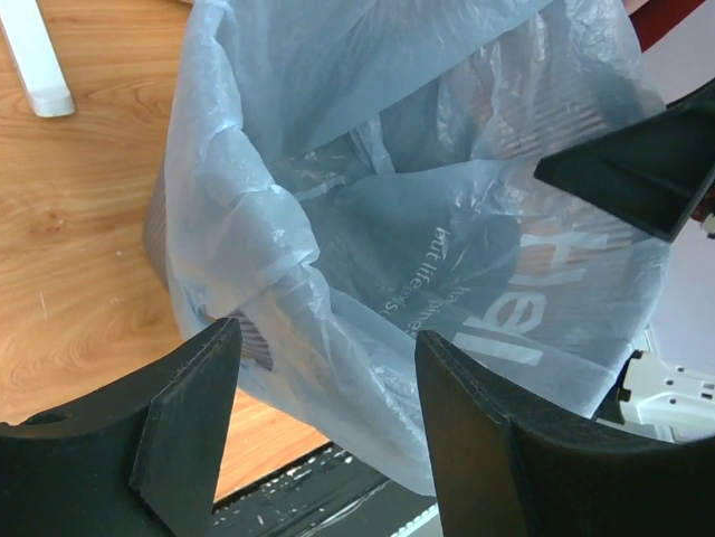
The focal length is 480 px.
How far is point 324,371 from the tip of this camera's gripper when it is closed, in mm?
33

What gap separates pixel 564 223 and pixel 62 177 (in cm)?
39.0

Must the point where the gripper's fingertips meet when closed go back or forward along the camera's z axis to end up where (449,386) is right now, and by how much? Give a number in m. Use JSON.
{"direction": "back", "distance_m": 0.044}

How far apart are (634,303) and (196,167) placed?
9.84 inches

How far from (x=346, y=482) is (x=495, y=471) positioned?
458 millimetres

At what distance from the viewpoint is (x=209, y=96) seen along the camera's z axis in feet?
0.58

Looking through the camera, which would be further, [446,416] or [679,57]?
[679,57]

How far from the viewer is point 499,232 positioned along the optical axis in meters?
0.35

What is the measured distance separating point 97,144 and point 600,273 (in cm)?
40.2

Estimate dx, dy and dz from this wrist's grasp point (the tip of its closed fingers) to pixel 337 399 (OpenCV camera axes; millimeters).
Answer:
(2, 29, 32)

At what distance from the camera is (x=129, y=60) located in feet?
1.40

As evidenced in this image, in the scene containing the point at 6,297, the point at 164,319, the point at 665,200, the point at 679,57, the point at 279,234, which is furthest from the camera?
the point at 679,57

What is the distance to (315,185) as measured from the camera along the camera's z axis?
42.7 centimetres

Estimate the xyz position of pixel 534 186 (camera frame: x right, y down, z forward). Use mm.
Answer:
(120, -56, 336)

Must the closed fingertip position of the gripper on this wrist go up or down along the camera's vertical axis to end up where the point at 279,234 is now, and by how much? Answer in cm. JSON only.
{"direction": "up", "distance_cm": 3.2}

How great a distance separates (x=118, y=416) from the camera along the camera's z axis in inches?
2.78

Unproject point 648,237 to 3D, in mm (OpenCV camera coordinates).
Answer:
(169, -18, 290)

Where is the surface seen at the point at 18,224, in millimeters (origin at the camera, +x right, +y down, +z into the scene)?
(-270, -35, 365)

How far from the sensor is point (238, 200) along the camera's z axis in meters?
0.17

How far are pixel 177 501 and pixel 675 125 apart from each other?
26.4 centimetres

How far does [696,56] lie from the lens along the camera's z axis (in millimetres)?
659

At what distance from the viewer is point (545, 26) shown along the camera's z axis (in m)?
0.29

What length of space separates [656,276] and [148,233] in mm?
372

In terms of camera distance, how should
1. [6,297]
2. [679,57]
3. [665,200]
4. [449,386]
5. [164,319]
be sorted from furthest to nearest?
[679,57]
[164,319]
[6,297]
[665,200]
[449,386]

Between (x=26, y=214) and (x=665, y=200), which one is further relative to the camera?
(x=26, y=214)

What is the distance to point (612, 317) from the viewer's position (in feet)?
0.94

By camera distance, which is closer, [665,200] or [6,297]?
[665,200]
